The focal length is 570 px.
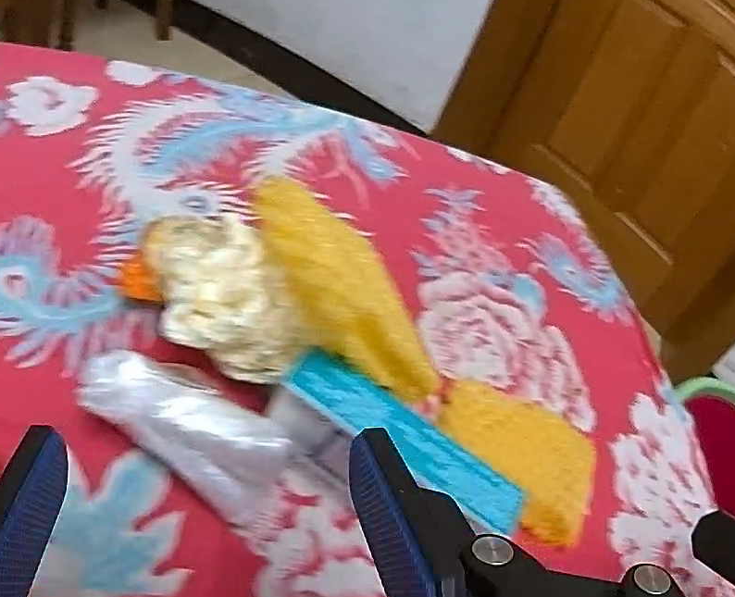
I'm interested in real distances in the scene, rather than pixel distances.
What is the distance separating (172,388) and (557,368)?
0.23 meters

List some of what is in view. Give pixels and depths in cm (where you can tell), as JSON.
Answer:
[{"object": "clear plastic wrapper", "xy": [185, 434]}, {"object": "cream crumpled wad", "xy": [222, 300], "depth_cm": 18.9}]

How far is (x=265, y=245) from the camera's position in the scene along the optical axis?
0.20 m

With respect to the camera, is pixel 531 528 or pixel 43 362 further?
pixel 531 528

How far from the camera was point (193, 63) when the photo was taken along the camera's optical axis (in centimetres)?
159.0

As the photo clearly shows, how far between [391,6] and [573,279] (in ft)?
4.08

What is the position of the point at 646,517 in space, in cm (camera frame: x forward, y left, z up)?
(27.0, -15.9, -11.5)

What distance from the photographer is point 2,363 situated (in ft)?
0.59

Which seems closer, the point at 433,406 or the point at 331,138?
the point at 433,406

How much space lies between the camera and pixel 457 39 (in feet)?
4.42

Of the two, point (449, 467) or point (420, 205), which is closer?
point (449, 467)

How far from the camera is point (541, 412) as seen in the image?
10.23 inches

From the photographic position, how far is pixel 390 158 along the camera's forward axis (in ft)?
1.33

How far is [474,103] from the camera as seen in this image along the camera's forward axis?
1.39m

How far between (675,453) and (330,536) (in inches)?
9.57

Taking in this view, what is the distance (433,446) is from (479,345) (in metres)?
0.13

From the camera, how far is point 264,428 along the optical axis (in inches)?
6.96

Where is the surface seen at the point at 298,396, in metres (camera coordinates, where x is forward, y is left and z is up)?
(0.173, 0.021, -0.030)
